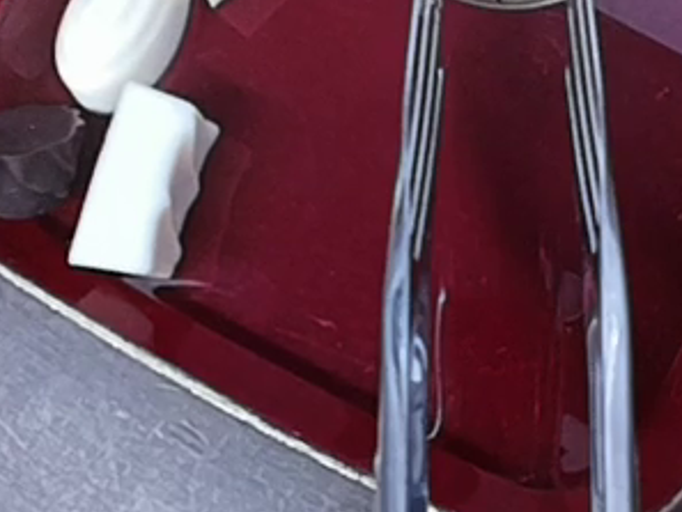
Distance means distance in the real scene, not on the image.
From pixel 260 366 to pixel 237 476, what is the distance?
24 millimetres

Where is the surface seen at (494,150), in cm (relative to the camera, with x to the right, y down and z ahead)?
(3.0, -2.1, 15.1)

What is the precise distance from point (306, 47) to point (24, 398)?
0.099m

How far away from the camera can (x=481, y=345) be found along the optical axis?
147 mm

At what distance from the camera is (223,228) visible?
0.160 m

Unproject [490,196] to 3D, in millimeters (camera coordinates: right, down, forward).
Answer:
(29, -12, 150)

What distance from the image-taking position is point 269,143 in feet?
0.524

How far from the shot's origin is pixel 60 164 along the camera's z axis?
15.1 centimetres

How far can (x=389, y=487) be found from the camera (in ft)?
0.282

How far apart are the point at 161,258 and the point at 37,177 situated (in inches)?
1.21

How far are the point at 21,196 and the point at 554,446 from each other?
11.6 cm

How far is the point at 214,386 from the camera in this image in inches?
5.46

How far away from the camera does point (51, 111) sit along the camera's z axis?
16.3cm

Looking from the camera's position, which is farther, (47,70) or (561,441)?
(47,70)

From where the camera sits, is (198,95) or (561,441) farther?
(198,95)

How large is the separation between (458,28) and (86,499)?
12.8 cm

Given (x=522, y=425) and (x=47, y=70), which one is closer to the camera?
(x=522, y=425)

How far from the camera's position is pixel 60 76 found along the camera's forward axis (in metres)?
0.166

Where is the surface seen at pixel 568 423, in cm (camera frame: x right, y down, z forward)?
(4.3, 3.2, 14.2)

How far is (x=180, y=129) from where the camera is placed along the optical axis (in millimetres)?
144

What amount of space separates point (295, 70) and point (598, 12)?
0.064 m
